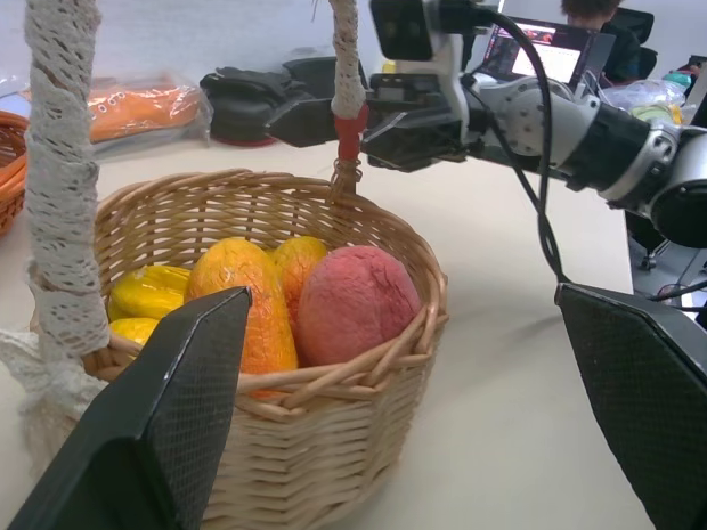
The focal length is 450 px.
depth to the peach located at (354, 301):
20.0 cm
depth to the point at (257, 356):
19.0 cm
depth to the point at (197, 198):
29.6 cm
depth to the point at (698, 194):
28.5 cm
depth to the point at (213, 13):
77.1 cm
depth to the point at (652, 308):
7.4 cm
